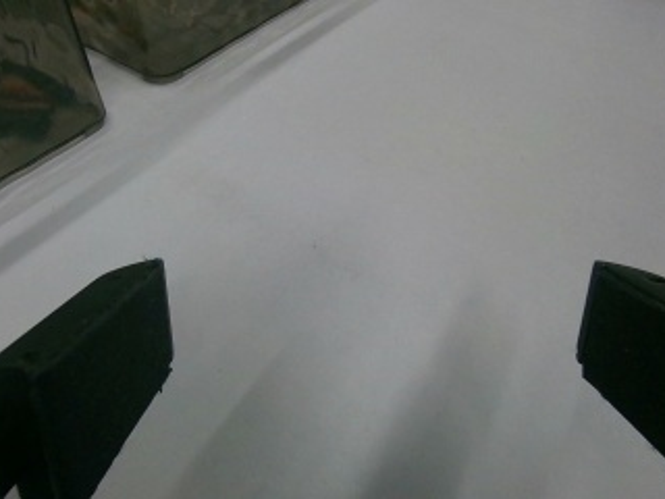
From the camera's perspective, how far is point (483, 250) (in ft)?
0.54

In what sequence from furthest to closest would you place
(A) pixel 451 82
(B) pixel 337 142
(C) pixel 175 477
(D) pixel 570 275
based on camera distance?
(A) pixel 451 82
(B) pixel 337 142
(D) pixel 570 275
(C) pixel 175 477

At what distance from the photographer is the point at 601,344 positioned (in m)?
0.08

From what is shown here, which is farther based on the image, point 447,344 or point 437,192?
point 437,192

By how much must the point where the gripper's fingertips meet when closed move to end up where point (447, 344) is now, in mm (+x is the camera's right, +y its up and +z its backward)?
(26, -22, -27)

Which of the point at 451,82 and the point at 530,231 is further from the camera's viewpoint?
the point at 451,82

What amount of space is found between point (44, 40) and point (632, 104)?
0.27 m

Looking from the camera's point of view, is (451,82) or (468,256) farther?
(451,82)

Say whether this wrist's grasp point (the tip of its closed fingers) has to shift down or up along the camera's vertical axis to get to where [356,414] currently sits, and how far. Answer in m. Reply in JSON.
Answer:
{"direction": "down", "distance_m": 0.038}

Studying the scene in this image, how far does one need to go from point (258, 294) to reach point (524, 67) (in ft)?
0.66

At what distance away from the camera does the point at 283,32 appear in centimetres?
24.4

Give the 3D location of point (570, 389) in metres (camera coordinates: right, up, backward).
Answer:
(0.072, -0.042, -0.135)

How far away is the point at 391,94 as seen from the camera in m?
0.22

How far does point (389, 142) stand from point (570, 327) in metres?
0.10

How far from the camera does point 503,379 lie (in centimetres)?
13.5

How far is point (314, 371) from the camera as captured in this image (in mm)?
131

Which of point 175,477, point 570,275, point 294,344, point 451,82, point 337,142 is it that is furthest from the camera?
point 451,82

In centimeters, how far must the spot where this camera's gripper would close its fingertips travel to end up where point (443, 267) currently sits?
5.4

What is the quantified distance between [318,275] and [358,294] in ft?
0.05

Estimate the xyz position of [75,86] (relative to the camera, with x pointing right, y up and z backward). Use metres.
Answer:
(-0.095, 0.060, -0.166)

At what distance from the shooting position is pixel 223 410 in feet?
0.40

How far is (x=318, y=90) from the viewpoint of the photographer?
21.4 centimetres

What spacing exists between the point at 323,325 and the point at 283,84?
0.419 ft

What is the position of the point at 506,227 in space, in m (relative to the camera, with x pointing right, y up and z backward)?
(0.067, 0.008, -0.173)

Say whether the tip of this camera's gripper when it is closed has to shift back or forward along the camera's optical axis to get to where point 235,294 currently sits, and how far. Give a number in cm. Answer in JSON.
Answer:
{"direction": "forward", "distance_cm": 3.0}

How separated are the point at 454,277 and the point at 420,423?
0.173 feet

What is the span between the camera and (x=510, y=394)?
13.3cm
